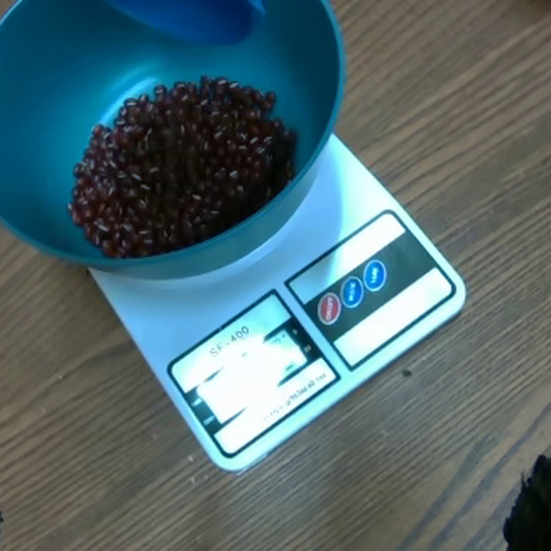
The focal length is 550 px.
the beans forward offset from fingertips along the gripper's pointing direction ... 205 mm
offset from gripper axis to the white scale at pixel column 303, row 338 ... 20 mm right, 62 mm down
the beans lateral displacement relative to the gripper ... 42 mm left
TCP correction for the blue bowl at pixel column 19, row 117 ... 118 mm left, 38 mm up
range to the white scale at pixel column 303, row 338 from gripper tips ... 179 mm
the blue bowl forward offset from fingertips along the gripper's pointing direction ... 206 mm
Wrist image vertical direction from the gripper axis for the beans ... up
